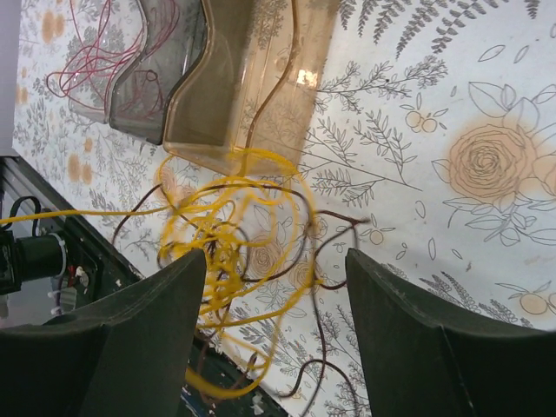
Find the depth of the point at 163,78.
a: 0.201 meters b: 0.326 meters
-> b
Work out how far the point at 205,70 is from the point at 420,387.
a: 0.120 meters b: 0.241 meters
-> b
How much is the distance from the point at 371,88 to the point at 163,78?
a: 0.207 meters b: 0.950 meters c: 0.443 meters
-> a
